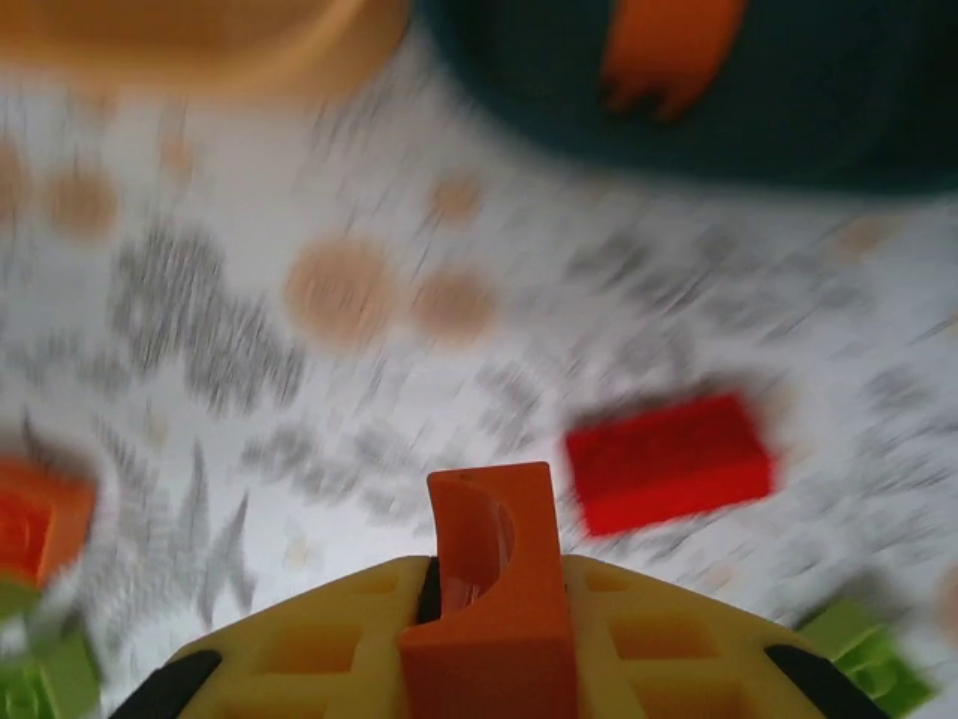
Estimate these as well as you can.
To widen the gap between the orange brick @ (45,505) and the small red plastic brick @ (693,457) by nudging only the small red plastic brick @ (693,457), which side of the small red plastic brick @ (693,457) do you touch, left or right, in the camera's view?
left

If the orange brick @ (45,505) and the small red plastic brick @ (693,457) are sorted by x with reverse=True, which ends up last, the orange brick @ (45,505) or the small red plastic brick @ (693,457)?
the orange brick

